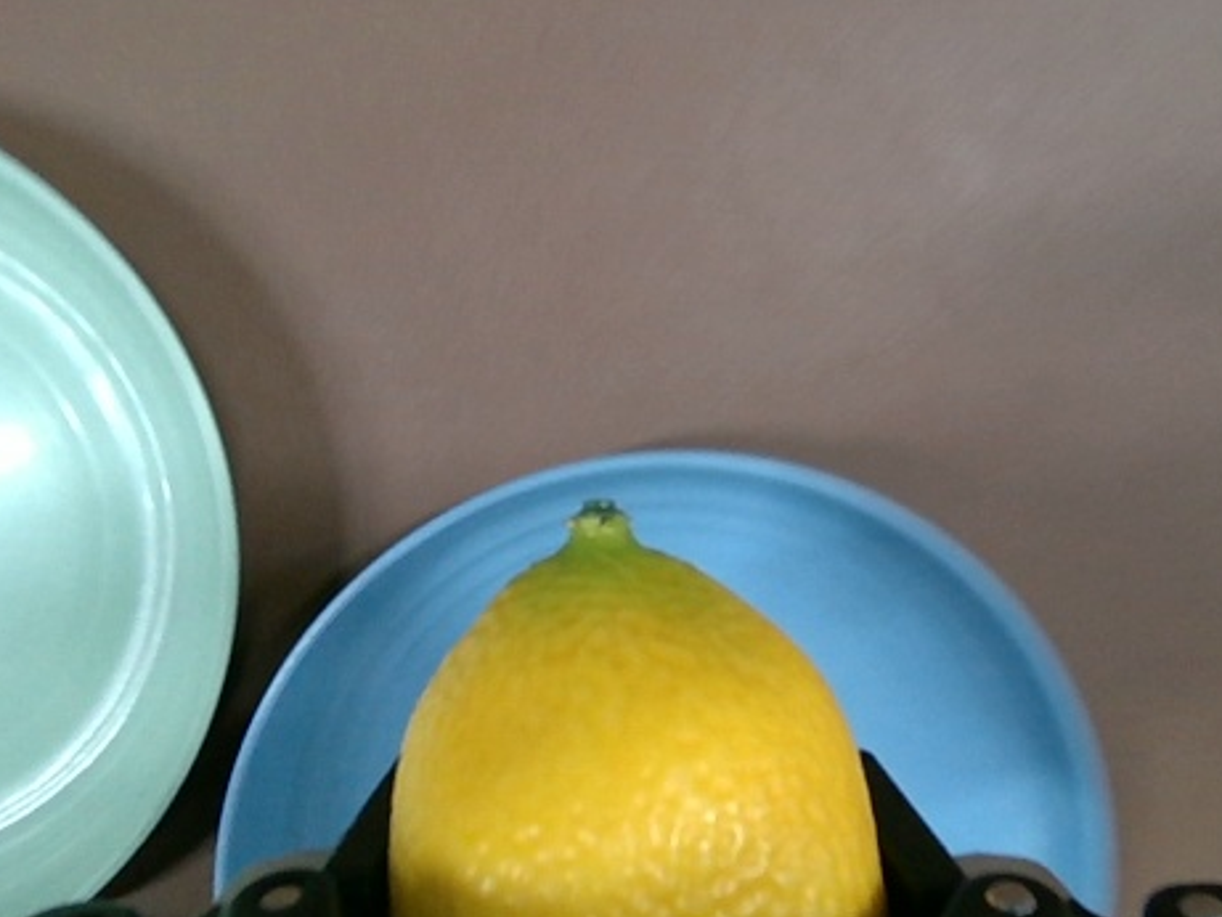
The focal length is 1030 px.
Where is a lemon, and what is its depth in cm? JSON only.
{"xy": [634, 849], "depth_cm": 10.9}
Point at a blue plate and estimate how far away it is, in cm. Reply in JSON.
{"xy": [939, 666], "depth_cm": 23.8}
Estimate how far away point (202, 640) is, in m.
0.212
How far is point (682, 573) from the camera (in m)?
0.143
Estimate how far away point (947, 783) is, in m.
0.242
